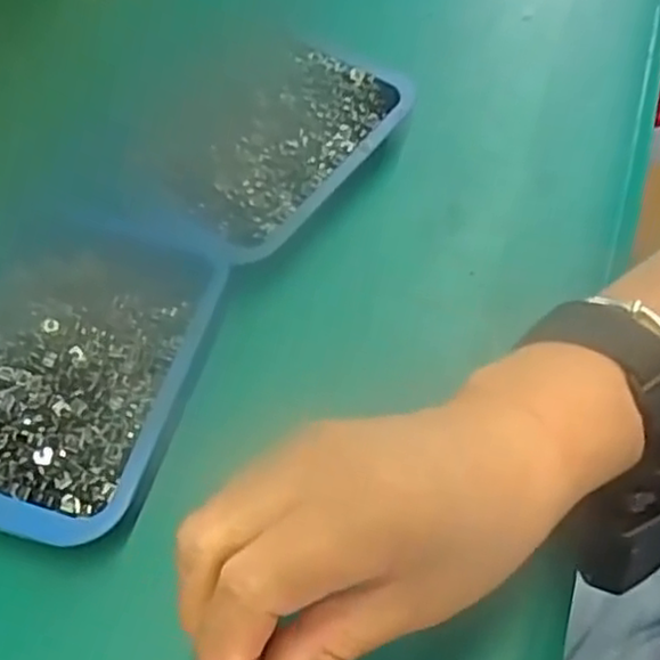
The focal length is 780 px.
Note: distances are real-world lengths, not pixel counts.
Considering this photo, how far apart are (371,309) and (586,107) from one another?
0.193m

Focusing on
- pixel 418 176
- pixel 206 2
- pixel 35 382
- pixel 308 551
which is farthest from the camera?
pixel 206 2

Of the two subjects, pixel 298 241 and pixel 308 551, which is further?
pixel 298 241

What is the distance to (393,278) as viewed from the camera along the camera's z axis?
0.387m

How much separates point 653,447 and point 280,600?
0.149 m

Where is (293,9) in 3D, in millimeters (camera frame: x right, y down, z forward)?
(-30, -246, 623)

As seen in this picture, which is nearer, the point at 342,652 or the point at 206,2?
the point at 342,652

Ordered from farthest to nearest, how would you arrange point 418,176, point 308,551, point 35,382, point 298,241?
point 418,176, point 298,241, point 35,382, point 308,551

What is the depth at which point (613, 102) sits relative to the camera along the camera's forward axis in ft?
1.538

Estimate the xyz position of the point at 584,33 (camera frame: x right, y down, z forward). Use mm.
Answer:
(151, -176, 491)

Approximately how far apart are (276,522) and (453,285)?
22.0 cm

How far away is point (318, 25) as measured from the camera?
24.66 inches

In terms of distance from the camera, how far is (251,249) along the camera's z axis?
0.371 metres

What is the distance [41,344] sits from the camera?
0.340 m

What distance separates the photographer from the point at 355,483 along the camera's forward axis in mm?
207

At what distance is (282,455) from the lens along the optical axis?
8.43 inches

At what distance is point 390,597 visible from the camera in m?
0.211

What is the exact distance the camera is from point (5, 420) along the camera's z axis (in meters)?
0.317

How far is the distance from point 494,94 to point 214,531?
1.119 feet

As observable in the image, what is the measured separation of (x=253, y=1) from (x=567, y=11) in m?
0.245

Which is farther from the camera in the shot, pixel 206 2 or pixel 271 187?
pixel 206 2

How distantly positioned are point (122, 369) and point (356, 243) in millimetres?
131

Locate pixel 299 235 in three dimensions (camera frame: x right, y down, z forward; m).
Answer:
(-0.015, -0.045, 0.381)
